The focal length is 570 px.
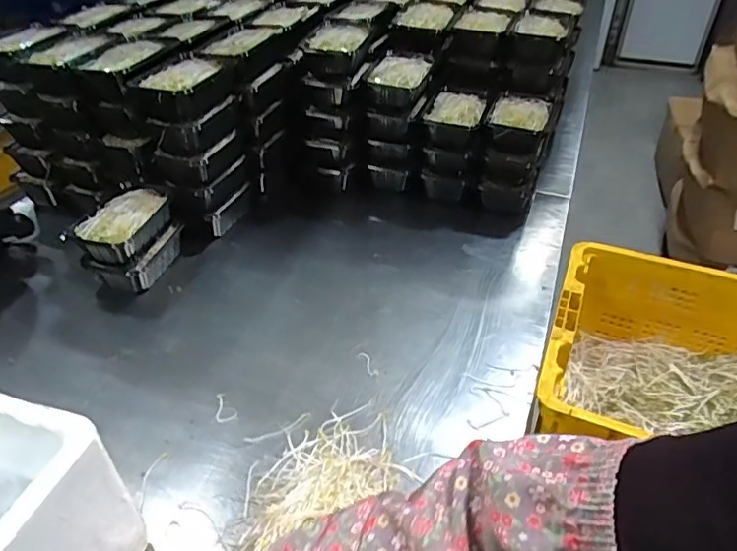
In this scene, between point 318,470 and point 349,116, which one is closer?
point 318,470

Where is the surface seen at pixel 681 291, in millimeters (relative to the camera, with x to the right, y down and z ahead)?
(539, 28, 974)

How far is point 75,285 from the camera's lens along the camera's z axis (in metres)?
0.995

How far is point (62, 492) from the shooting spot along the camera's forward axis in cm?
48.9

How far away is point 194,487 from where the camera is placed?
2.313 ft

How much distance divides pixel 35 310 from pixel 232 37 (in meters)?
0.602

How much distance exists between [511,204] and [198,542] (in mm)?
846

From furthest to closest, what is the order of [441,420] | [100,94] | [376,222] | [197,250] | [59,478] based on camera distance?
[376,222] > [197,250] > [100,94] > [441,420] > [59,478]

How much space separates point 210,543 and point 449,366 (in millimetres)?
412

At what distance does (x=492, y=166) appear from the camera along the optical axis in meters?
1.135

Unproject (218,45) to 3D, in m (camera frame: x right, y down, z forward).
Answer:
(-0.277, -0.423, 1.040)

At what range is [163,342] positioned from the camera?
2.933 ft

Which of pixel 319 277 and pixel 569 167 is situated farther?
pixel 569 167

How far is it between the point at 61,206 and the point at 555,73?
1074mm

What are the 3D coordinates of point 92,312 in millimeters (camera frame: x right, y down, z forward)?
(-463, 62, 948)

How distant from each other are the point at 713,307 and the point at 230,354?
812mm

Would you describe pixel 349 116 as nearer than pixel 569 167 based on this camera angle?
Yes

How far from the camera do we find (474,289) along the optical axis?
100.3cm

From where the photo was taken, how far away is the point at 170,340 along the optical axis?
0.896 m

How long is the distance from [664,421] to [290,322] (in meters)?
0.614

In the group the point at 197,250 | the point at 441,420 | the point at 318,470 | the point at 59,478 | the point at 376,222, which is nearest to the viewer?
the point at 59,478

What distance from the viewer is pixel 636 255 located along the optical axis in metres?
0.964

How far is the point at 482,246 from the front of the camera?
1.102 metres
